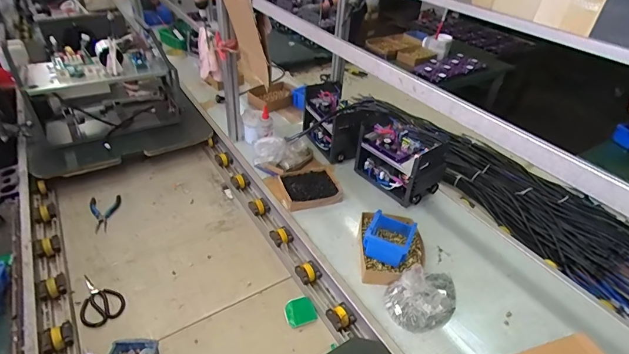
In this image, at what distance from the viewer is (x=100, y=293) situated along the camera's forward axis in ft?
2.99

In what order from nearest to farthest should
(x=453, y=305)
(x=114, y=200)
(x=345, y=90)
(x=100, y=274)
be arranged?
(x=453, y=305)
(x=100, y=274)
(x=114, y=200)
(x=345, y=90)

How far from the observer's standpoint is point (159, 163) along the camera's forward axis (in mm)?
1301

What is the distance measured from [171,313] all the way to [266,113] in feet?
2.24

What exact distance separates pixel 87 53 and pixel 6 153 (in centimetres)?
42.9

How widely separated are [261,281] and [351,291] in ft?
0.81

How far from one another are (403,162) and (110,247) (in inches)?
34.91

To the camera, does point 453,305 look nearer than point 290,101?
Yes

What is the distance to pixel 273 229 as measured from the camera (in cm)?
111.4

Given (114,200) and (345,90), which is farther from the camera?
(345,90)

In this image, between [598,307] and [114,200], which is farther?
[114,200]

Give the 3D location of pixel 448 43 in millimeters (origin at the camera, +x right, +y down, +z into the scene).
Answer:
(825, -821, 2266)

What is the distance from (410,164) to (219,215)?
2.026 ft

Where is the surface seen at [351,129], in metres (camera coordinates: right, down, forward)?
(0.130, -0.165, 1.279)

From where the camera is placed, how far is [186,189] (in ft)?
4.13

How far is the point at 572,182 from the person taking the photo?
0.38m

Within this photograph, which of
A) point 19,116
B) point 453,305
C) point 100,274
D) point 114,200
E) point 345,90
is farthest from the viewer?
point 345,90

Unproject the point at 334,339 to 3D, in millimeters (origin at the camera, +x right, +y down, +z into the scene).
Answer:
(48, 383, 866)

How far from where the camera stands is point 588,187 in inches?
14.39

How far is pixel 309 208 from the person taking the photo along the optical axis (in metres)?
1.11

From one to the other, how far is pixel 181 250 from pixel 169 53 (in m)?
1.29

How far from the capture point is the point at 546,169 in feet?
1.30

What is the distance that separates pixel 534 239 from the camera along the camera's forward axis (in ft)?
3.78
